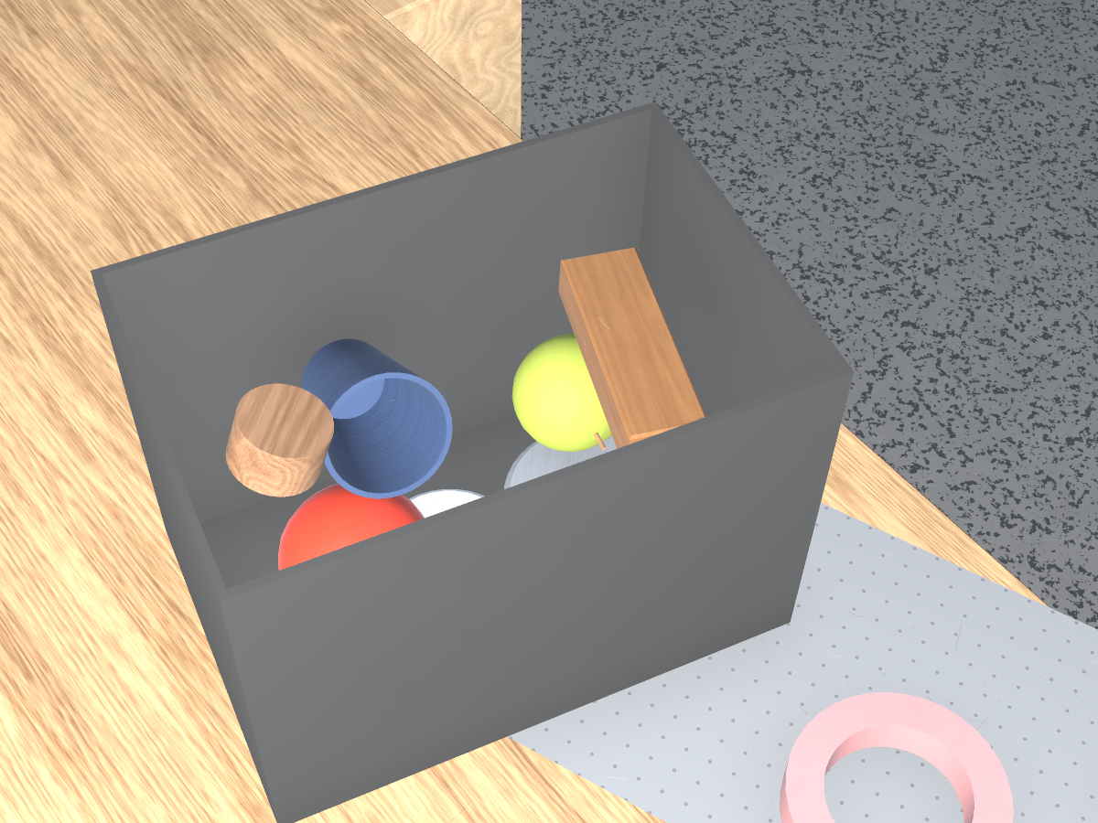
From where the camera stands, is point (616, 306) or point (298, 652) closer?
point (298, 652)

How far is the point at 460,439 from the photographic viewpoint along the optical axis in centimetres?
100.0

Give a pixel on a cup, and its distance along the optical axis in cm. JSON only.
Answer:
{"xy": [378, 420], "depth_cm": 89.4}

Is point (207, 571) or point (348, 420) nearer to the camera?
point (207, 571)

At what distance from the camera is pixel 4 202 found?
112.2 cm

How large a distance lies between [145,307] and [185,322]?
0.084ft

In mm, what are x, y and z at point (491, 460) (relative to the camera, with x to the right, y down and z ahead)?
(-34, 29, 990)

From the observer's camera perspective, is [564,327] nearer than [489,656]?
No

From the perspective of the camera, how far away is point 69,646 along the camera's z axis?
911 millimetres

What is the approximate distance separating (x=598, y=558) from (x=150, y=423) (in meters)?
0.215

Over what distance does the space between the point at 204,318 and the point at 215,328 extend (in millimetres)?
11

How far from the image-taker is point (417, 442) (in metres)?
0.862

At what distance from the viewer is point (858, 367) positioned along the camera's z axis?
1.944m

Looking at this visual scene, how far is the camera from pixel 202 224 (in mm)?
1112

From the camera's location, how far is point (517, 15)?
6.025 feet

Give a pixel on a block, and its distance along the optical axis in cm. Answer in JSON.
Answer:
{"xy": [627, 346], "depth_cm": 82.8}

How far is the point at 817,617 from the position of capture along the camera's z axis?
93.0 centimetres

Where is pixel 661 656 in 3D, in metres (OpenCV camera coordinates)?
(0.060, 0.131, 0.889)

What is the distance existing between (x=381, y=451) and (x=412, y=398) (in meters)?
0.032
